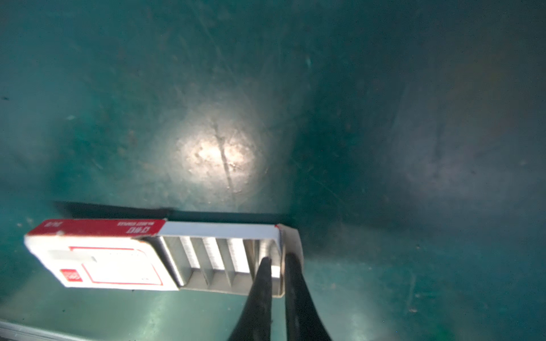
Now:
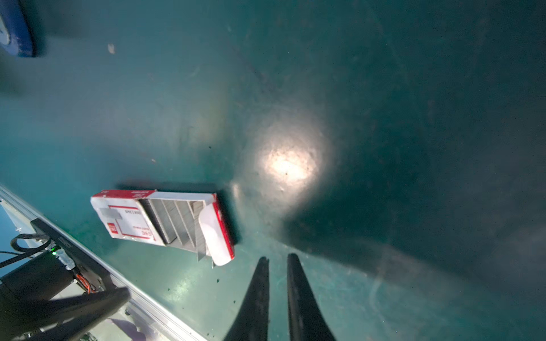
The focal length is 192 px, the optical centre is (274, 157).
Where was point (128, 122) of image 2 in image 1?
out of view
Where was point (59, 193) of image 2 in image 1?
out of view
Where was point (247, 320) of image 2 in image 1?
on the gripper
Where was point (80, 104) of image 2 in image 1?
out of view
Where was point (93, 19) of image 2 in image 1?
out of view
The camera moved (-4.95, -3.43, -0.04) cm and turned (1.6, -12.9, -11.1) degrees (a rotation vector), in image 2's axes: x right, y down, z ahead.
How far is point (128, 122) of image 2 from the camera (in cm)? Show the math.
Match in image 1: out of view, so can't triangulate
Depth by eye ≈ 12.2 cm
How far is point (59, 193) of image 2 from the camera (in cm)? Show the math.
Match in image 1: out of view, so can't triangulate
Depth by eye ≈ 23.5 cm
